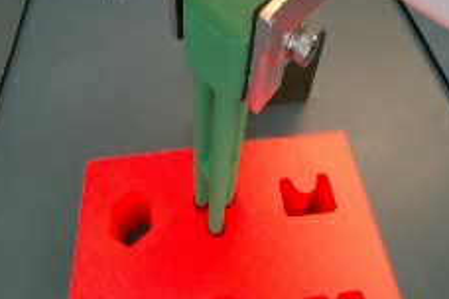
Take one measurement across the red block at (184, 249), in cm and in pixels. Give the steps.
Actual size ≈ 22.7 cm
Edges: (77, 249), (383, 249)
Apparent size = 383 − 77 = 306 px
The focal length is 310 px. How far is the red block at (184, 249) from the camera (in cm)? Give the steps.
Depth = focal length × actual size ÷ apparent size = 310 × 22.7 ÷ 306 = 23.0 cm
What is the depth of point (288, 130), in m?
0.337
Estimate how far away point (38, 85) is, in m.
0.376
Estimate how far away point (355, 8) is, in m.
0.431
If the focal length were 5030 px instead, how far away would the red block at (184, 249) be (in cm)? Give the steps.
Depth = focal length × actual size ÷ apparent size = 5030 × 22.7 ÷ 306 = 373.1 cm
